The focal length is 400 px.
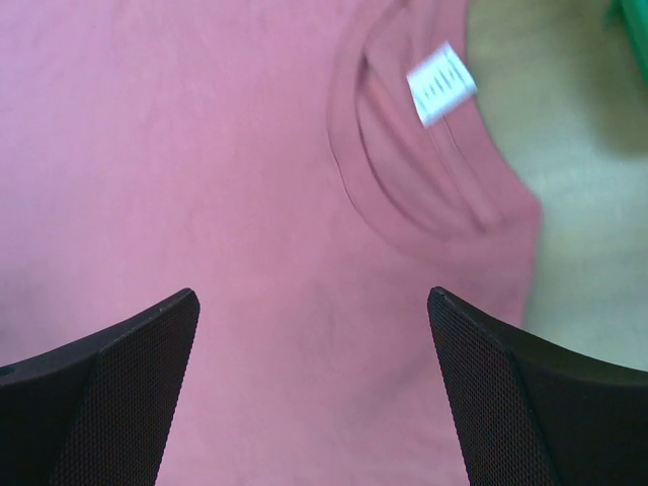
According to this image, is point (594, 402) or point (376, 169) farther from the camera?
point (376, 169)

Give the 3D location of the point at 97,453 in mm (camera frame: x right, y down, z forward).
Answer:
(-50, 45, 85)

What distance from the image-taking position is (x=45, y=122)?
0.38 m

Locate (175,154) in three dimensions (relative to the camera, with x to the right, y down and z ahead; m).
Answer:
(-0.119, -0.071, 0.312)

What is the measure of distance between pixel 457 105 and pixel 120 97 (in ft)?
0.90

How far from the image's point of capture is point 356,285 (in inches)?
10.06

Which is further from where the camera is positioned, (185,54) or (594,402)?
(185,54)

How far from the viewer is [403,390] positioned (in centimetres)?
24.6

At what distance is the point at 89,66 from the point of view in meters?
0.35

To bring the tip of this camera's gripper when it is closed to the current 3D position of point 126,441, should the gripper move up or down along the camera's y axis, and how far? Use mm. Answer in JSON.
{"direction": "down", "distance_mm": 29}

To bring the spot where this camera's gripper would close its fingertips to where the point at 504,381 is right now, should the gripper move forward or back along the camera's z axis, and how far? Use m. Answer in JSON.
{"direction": "back", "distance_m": 0.063}

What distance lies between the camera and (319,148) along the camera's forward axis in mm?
262

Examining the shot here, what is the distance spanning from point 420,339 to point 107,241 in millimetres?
279

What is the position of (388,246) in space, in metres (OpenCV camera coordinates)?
(0.038, 0.001, 0.246)

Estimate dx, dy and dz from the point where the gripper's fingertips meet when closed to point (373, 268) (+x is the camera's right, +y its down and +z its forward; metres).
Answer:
(0.035, -0.005, 0.102)

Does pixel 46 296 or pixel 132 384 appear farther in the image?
pixel 46 296

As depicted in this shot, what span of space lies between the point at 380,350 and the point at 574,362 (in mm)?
179

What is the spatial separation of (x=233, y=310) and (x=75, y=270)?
0.18 meters

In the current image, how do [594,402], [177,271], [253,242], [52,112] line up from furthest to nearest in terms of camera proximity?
[52,112] > [177,271] > [253,242] > [594,402]

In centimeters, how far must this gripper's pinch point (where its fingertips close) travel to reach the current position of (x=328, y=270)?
11.4

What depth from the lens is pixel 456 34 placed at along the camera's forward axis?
0.22m

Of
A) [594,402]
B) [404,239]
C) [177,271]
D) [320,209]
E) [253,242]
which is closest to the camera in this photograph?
[594,402]

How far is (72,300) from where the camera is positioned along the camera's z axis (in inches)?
14.63

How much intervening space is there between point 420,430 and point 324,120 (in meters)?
0.20

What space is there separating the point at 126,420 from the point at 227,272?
20.3 centimetres

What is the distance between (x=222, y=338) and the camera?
301 millimetres

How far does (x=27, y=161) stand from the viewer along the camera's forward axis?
0.39 m
